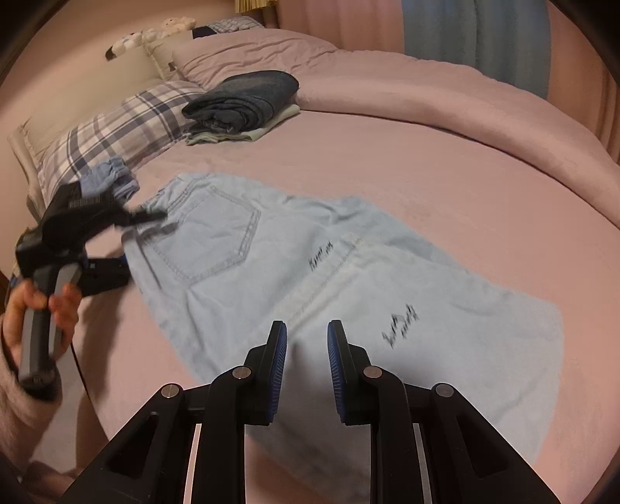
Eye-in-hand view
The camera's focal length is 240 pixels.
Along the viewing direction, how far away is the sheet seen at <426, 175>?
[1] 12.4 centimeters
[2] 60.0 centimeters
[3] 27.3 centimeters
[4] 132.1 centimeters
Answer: [3] 27.3 centimeters
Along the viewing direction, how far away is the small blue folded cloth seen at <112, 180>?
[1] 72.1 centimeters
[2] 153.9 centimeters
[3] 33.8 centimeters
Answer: [3] 33.8 centimeters
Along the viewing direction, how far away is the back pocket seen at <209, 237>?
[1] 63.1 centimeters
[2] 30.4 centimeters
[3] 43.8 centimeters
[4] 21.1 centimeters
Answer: [4] 21.1 centimeters
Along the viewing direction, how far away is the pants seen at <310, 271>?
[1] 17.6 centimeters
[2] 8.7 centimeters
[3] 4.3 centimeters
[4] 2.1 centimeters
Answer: [1] 17.6 centimeters
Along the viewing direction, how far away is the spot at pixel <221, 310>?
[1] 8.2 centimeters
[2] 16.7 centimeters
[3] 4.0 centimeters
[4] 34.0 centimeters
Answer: [2] 16.7 centimeters
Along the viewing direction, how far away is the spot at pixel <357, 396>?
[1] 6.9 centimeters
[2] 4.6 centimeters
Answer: [1] 6.9 centimeters
